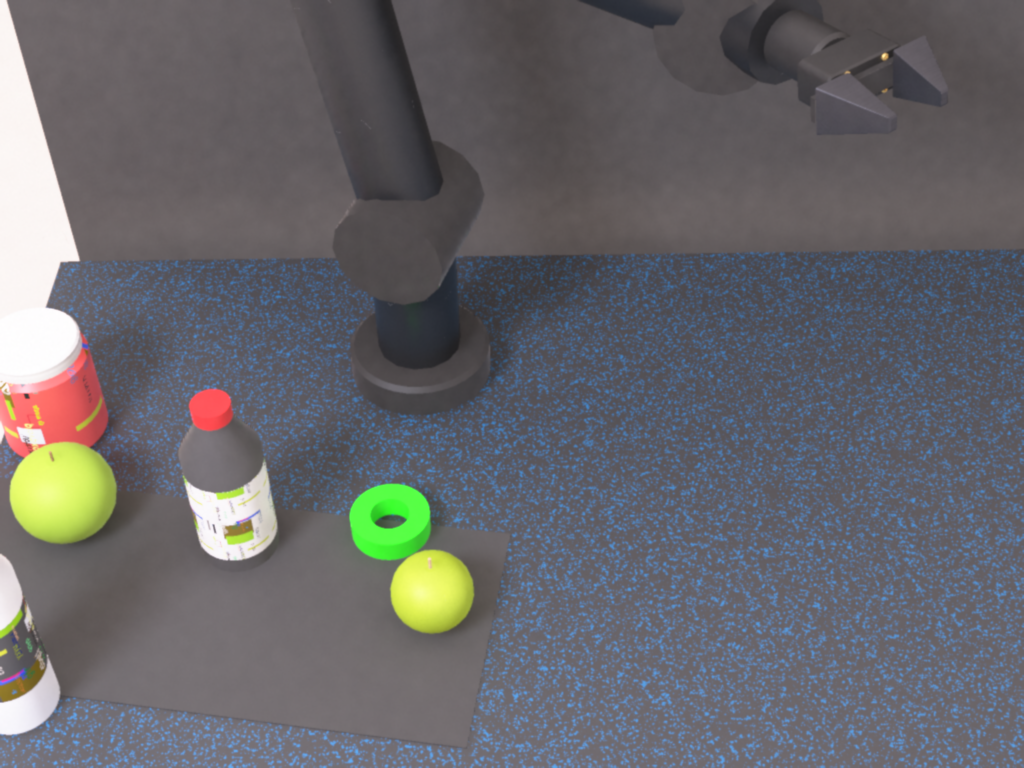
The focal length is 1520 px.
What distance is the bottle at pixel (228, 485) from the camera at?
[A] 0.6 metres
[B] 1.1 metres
[B]
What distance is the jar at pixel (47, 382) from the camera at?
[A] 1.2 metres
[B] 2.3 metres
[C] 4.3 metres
[A]
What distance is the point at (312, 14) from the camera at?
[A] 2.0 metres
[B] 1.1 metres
[B]
